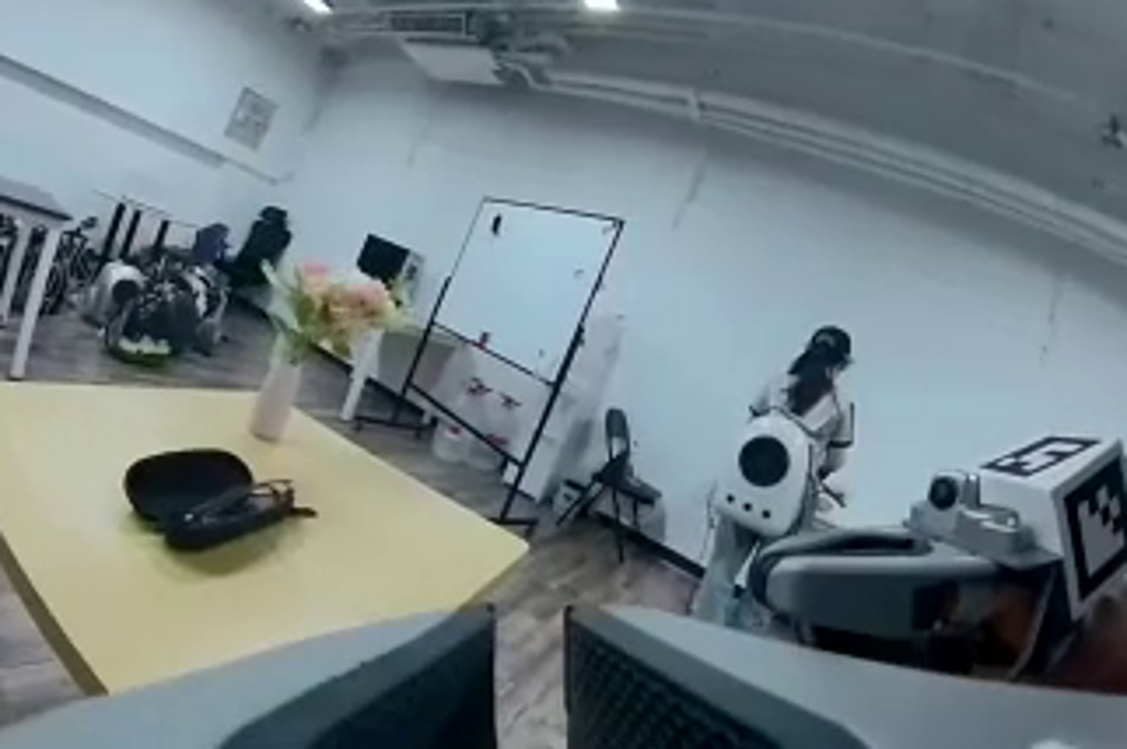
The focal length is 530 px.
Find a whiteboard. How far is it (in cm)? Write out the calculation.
Location: (533, 264)
Edge pixels: (492, 350), (555, 210)
Size in the image = √((555 - 492)² + (350 - 210)²) = 154 px
True size ≈ 90.4 cm
Depth = focal length · true size / size in the image = 530 · 90.4 / 154 = 311.1 cm
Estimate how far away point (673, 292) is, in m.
3.58
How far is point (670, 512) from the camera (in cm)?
334.5
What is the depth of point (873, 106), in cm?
309.9
